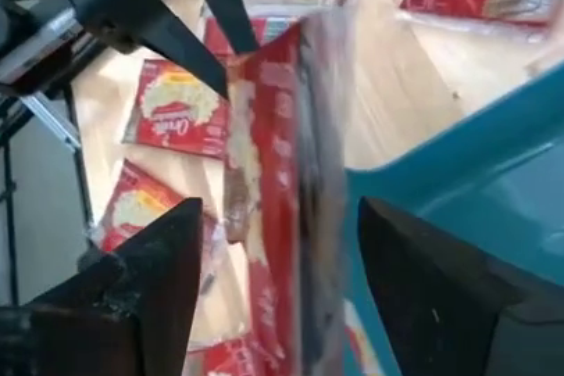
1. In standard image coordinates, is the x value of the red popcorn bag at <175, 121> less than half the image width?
yes
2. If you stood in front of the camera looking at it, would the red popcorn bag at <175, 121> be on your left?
no
